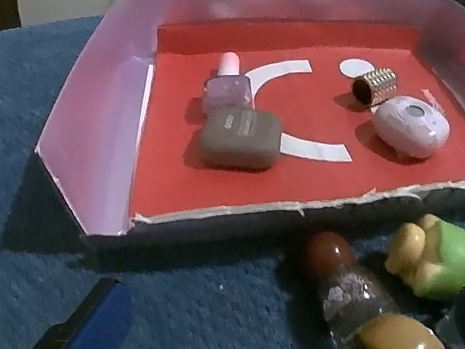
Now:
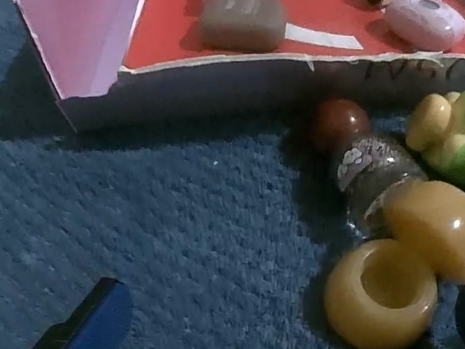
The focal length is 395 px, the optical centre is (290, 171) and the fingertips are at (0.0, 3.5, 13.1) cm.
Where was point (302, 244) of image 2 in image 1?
out of view
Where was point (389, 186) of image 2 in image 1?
[365, 322]
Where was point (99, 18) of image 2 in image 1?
[107, 127]
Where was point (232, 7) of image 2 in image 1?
[230, 126]
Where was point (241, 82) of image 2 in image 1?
[241, 223]
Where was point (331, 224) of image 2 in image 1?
[319, 342]
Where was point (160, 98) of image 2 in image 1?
[171, 235]
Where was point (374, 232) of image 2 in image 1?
out of view
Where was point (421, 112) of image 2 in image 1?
[398, 242]
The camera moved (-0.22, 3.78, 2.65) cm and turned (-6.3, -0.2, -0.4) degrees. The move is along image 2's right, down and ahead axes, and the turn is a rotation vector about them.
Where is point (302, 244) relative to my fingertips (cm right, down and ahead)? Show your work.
Match in image 1: out of view, so can't triangulate
Estimated depth ≈ 13.7 cm
Right of the camera = (x - centre x) * depth / focal length = (302 - 290) * 13.7 / 395 = 0.4 cm
Down from the camera = (y - centre y) * depth / focal length = (244 - 171) * 13.7 / 395 = 2.5 cm
Offset = (right, down, depth) - fingertips = (0.4, 2.5, 13.7) - (0.0, 3.5, 13.1) = (0.4, -1.0, 0.6) cm
Would the fingertips close on that exact spot? maybe
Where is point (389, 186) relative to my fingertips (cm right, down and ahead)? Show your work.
Match in image 1: (365, 322)
Lens distortion: too large to triangulate
Estimated depth ≈ 12.7 cm
Right of the camera = (x - centre x) * depth / focal length = (389 - 290) * 12.7 / 395 = 3.2 cm
Down from the camera = (y - centre y) * depth / focal length = (186 - 171) * 12.7 / 395 = 0.5 cm
Offset = (right, down, depth) - fingertips = (3.2, 0.5, 12.7) - (0.0, 3.5, 13.1) = (3.2, -3.0, -0.4) cm
Would the fingertips close on that exact spot? no
